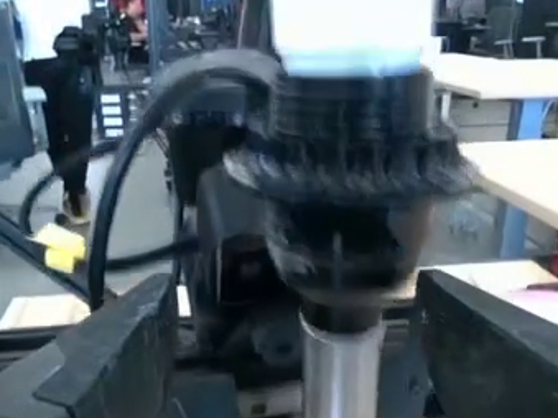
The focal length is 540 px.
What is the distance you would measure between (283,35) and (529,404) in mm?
82

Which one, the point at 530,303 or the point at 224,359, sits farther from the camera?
the point at 530,303

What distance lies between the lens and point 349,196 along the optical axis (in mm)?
108

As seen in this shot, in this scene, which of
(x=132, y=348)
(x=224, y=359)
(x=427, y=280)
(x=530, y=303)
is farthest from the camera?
(x=530, y=303)

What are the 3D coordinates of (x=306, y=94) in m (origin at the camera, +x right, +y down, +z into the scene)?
(0.006, -0.024, 0.111)

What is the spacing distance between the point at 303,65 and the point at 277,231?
0.117 feet

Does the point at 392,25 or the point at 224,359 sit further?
the point at 224,359

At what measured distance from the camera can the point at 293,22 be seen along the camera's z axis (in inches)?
4.38

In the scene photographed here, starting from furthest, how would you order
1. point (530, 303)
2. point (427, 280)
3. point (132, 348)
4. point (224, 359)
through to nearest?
1. point (530, 303)
2. point (224, 359)
3. point (427, 280)
4. point (132, 348)

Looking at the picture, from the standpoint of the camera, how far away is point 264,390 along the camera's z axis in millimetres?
189

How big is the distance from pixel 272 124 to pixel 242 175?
13 mm

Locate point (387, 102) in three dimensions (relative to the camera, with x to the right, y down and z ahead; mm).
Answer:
(22, -21, 109)

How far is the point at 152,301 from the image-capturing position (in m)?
0.09

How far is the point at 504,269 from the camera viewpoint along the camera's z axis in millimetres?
774

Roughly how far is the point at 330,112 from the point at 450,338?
1.93 inches

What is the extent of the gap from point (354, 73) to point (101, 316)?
67 millimetres

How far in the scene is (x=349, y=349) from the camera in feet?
0.42

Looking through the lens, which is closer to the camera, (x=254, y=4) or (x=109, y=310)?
(x=109, y=310)

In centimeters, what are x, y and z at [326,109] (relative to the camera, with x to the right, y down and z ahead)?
(1.0, -2.0, 11.0)

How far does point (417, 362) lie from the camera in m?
0.17

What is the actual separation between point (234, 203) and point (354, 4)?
0.09 metres

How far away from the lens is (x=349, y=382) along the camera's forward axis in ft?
0.43

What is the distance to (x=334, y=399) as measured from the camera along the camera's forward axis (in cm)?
13.3
